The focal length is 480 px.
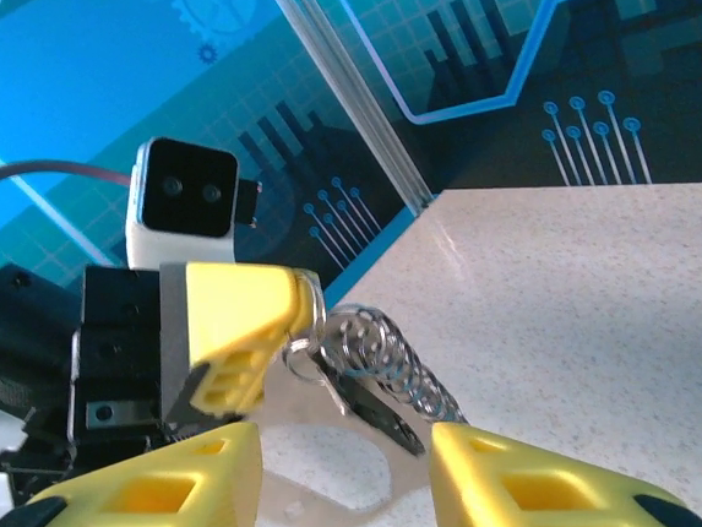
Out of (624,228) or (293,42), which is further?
(293,42)

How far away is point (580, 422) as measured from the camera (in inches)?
16.44

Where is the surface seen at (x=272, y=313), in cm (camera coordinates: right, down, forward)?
(-2.4, 1.5, 14.4)

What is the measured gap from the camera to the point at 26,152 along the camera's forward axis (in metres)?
0.62

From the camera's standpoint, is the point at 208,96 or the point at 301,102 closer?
the point at 208,96

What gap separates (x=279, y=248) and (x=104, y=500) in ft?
2.56

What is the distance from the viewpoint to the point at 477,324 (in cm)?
58.3

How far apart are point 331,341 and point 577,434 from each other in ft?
1.16

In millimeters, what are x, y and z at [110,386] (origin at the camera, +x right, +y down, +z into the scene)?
(-94, 48, 183)

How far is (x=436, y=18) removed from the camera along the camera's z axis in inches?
25.84

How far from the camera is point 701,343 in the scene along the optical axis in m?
0.41

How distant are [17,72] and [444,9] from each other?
1.857 ft

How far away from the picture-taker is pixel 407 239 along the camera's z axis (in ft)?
2.77

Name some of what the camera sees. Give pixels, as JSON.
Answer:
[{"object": "keyring", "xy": [373, 408]}]

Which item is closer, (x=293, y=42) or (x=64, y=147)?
(x=64, y=147)

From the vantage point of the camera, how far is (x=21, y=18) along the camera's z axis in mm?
607

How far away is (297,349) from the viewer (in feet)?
0.51

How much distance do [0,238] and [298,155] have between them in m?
0.46
